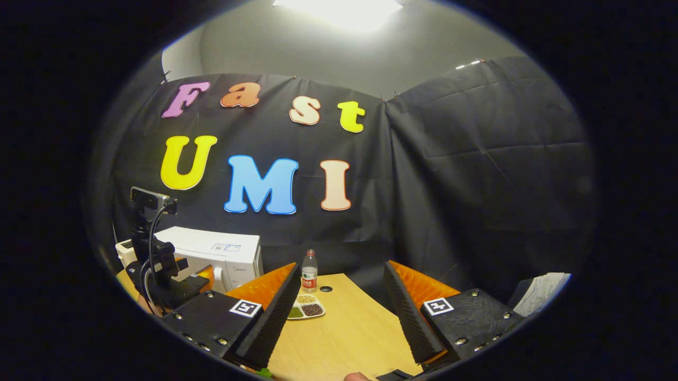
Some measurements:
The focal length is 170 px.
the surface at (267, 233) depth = 71 cm
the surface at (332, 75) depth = 123 cm
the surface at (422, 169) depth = 86 cm
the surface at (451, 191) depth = 70 cm
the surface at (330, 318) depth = 40 cm
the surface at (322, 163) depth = 88 cm
